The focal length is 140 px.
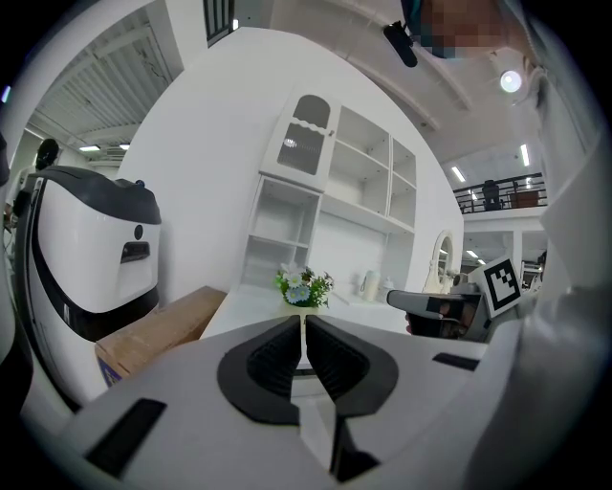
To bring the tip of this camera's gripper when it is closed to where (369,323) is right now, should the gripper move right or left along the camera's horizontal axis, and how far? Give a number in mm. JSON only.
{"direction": "right", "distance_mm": 256}

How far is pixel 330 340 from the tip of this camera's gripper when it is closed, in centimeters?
3.5

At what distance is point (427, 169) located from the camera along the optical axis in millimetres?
1276

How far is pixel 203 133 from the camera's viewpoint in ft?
2.204

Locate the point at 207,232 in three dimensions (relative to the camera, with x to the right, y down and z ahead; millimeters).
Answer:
(-537, -76, 714)

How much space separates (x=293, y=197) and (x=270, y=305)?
526 mm

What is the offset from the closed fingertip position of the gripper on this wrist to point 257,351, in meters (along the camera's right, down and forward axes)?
(-0.029, -0.004, -0.054)

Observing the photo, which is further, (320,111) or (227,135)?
(227,135)

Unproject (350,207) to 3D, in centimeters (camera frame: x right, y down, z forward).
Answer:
(24.4, -20.1, 72.0)

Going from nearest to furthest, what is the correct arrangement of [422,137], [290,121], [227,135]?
[290,121] < [227,135] < [422,137]

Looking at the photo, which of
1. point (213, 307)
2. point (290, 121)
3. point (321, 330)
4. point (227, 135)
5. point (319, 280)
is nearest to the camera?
point (321, 330)

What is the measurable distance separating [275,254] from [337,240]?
15.84 inches

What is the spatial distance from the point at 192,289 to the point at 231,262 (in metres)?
0.291

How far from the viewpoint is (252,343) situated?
0.204ft

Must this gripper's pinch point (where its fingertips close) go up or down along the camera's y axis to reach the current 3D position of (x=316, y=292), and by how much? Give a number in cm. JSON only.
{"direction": "down", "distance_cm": 7.6}

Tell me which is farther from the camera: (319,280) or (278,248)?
(278,248)

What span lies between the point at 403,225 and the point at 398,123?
4.326 feet

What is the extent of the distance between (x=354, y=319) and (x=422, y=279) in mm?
1295

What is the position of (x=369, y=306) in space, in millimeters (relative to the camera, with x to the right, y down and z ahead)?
(381, 354, 757)

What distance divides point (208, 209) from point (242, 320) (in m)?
0.653

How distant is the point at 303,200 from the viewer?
28.80 inches

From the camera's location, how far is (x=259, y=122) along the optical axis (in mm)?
757

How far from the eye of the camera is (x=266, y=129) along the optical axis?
77.1 cm

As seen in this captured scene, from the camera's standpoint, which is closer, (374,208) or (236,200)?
(236,200)

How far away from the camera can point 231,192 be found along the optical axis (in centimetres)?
74.3

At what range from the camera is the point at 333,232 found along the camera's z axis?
3.015 feet

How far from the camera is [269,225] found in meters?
0.814
